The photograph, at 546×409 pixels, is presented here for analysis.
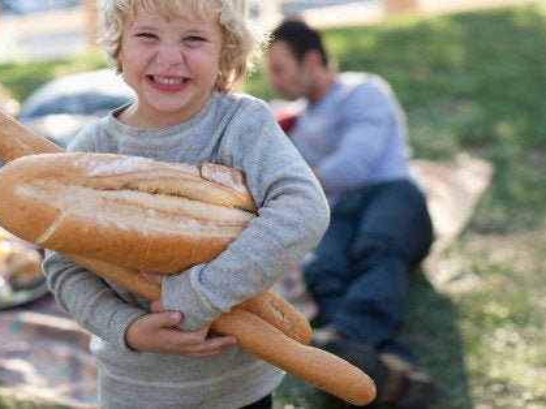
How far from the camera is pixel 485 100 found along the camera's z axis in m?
6.73

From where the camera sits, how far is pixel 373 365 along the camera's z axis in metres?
3.05

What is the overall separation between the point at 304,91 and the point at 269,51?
1.06 feet

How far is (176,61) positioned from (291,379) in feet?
6.36

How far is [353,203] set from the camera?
4.25 metres

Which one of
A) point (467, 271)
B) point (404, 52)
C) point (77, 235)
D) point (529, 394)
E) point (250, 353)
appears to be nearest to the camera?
point (77, 235)

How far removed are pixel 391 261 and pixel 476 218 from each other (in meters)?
1.41

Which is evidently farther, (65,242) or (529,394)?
(529,394)

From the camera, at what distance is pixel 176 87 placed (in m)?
1.92

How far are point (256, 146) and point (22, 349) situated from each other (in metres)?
2.35

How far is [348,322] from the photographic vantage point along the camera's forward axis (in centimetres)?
342

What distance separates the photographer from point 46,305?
411 centimetres

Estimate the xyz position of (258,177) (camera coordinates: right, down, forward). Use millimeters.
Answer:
(-36, -67, 1862)

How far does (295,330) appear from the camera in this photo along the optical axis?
199cm

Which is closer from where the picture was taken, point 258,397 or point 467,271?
point 258,397

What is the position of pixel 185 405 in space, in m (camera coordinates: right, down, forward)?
(-0.24, 0.56, 2.08)

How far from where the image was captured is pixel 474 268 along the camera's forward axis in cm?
433

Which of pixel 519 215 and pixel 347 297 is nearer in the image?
pixel 347 297

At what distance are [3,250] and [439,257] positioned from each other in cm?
258

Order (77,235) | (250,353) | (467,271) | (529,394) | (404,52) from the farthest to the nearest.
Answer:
(404,52)
(467,271)
(529,394)
(250,353)
(77,235)

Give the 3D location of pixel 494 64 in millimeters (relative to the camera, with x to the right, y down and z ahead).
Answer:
(2222, -1405, 7455)

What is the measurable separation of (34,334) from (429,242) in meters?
2.18

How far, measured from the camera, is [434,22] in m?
8.75
